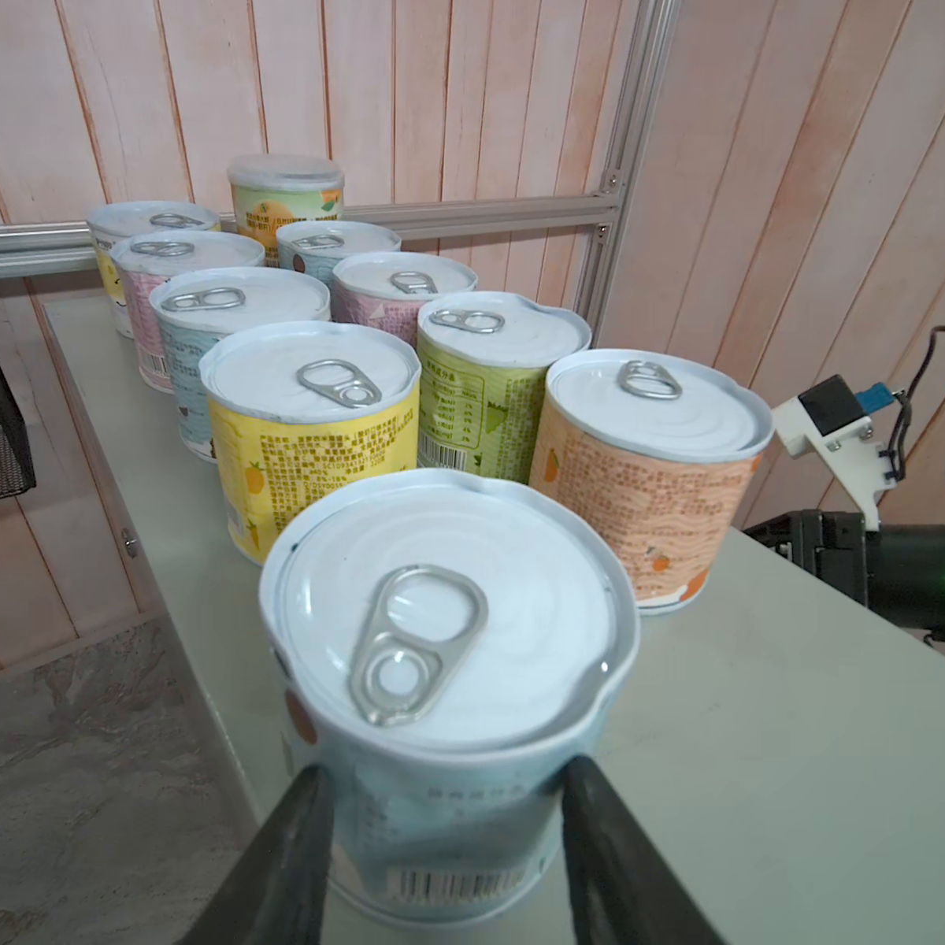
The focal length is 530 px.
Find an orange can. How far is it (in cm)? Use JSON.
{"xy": [646, 467], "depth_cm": 16.0}
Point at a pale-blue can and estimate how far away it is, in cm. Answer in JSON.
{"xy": [446, 646], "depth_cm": 8.5}
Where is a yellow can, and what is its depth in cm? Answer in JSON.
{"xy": [309, 442], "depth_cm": 16.4}
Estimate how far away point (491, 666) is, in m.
0.09
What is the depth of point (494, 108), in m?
0.62
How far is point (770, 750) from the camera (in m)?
0.15
